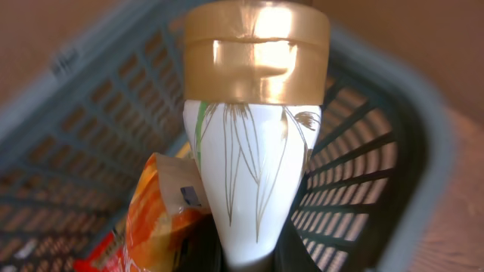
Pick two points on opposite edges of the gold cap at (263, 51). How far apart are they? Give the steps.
Actual span ≈ 4.4 cm
Opposite edges: (185, 49), (328, 54)
Span in the image = √((328 − 185)² + (54 − 49)²) = 143 px
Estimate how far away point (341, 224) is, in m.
0.228
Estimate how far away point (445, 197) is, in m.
0.448
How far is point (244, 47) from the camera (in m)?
0.064
